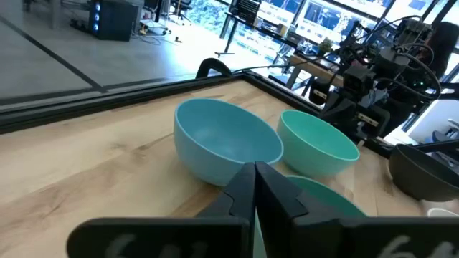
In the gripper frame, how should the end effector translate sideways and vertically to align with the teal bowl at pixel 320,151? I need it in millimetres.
122 millimetres right / 91 millimetres down
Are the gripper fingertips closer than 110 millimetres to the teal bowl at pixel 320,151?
no
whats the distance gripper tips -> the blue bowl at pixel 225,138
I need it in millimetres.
261 millimetres
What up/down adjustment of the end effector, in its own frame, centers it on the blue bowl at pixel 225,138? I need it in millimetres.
82 millimetres down
